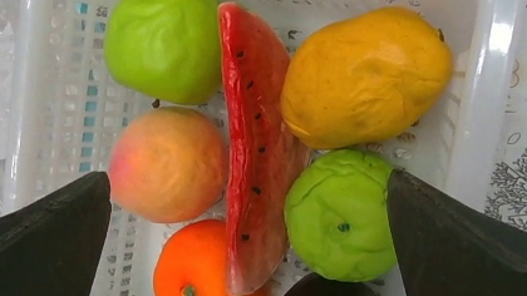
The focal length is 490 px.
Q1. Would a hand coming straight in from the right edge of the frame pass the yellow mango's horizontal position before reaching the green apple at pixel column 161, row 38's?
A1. Yes.

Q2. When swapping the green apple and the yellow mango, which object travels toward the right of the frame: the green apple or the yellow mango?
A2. The green apple.

